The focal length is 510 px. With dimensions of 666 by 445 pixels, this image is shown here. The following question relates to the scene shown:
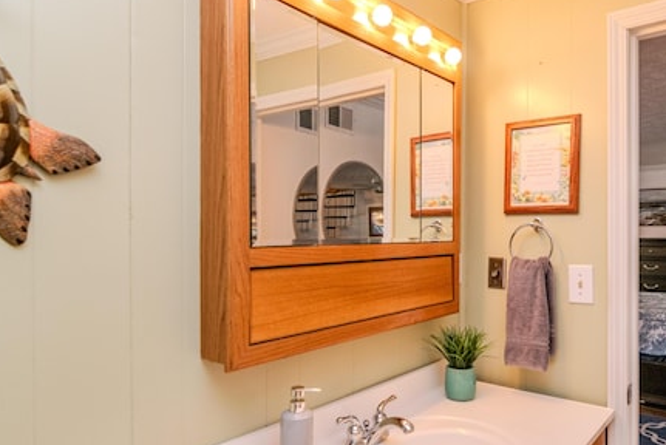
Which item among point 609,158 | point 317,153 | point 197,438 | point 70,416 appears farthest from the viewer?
point 609,158

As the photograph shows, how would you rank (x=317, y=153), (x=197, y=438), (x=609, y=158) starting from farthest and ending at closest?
(x=609, y=158)
(x=317, y=153)
(x=197, y=438)

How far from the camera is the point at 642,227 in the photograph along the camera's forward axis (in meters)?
5.93

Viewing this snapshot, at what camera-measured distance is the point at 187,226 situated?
1048mm

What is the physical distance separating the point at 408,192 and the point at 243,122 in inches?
24.9

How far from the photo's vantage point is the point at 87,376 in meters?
0.90

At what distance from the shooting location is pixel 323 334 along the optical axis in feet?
3.87

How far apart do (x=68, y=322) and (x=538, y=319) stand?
4.17ft

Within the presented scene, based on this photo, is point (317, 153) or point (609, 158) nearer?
point (317, 153)

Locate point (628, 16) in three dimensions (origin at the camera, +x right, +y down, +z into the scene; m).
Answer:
(0.87, -0.61, 1.47)

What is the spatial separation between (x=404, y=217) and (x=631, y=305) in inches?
29.5

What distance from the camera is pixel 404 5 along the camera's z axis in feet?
5.28

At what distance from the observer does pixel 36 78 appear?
87cm

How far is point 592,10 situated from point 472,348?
1119 millimetres

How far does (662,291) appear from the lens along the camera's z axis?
552 cm

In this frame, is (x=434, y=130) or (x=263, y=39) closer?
(x=263, y=39)

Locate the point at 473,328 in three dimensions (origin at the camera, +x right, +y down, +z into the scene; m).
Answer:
(0.51, 0.38, 1.78)

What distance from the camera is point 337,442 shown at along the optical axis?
1265 millimetres

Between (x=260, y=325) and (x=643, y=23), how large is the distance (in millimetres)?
1371

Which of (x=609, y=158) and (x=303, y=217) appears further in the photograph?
(x=609, y=158)

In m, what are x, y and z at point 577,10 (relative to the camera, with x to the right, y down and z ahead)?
(0.77, -0.66, 1.58)

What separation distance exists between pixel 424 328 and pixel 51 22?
49.7 inches

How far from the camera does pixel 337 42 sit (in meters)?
1.31
